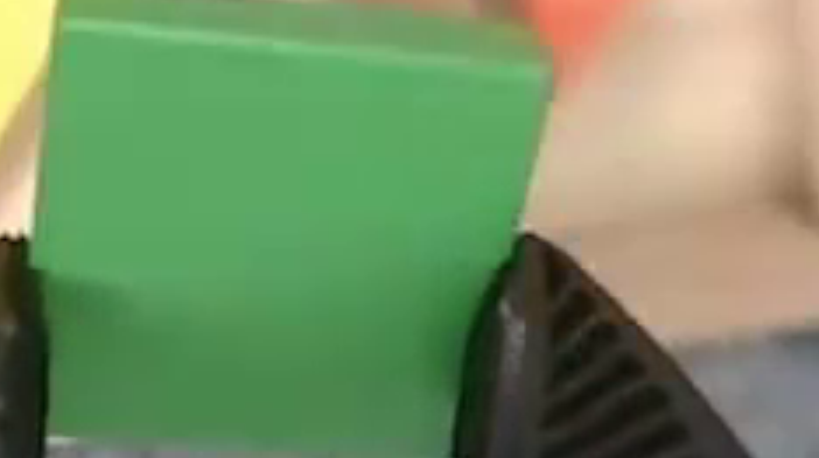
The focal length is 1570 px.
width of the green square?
1.4 inches.

